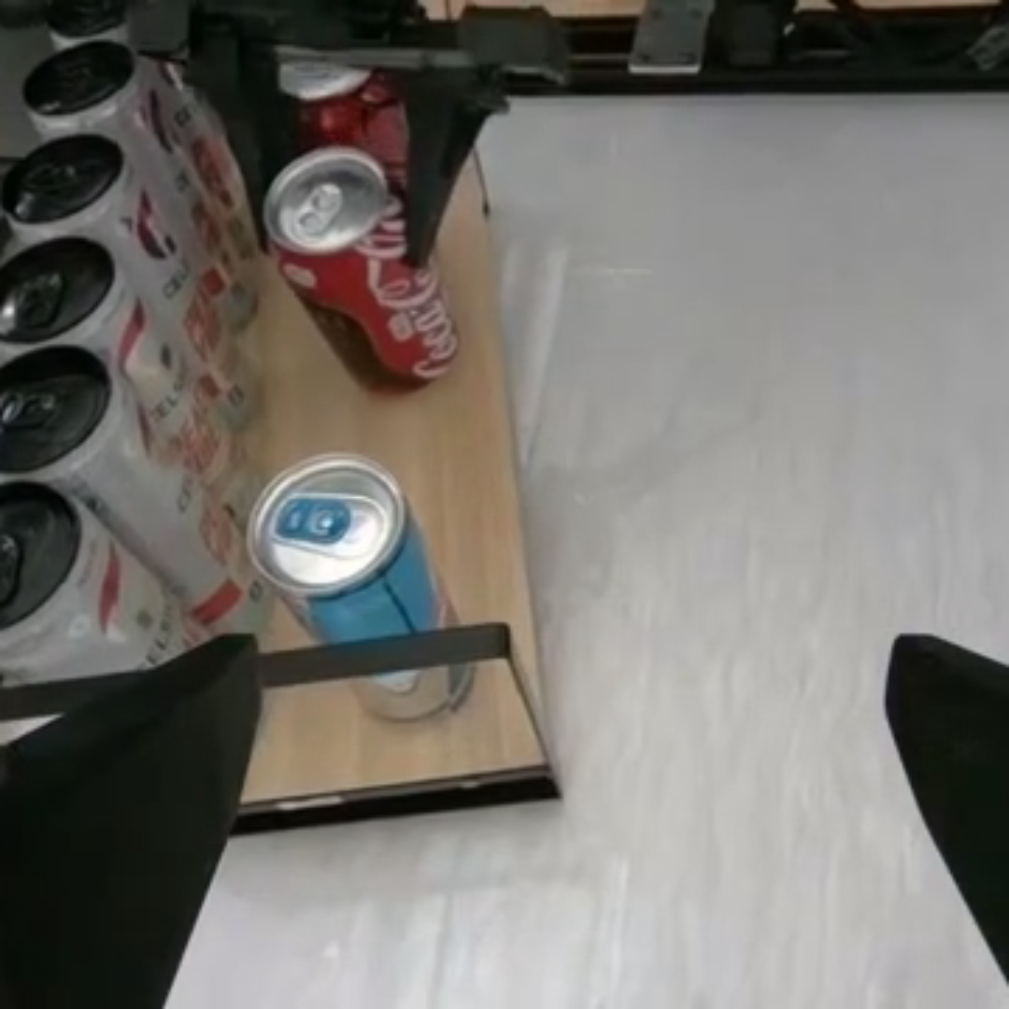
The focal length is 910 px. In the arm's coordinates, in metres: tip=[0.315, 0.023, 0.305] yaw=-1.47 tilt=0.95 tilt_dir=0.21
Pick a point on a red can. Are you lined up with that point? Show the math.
Red can: pixel (351, 107)
Spot straight below the gripper: (619, 988)
Gap right in the image ≈ -0.087 m
Gap up in the image ≈ 0.326 m
Image right, in the arm's axes = (cos(yaw), sin(yaw)) = (cos(-1.47), sin(-1.47)) = (0.101, -0.995)
Image up, in the arm's axes = (-sin(yaw), cos(yaw)) = (0.995, 0.101)
Move = gap right × image right + gap up × image up = -0.087 × (0.101, -0.995) + 0.326 × (0.995, 0.101) = (0.316, 0.119) m
Goal = tip + move = (0.315, 0.023) + (0.316, 0.119) = (0.631, 0.142) m
Length of the move = √(0.316² + 0.119²) = 0.338 m
Lined up (within 0.02 m)? 0.338 ≥ 0.02, so no
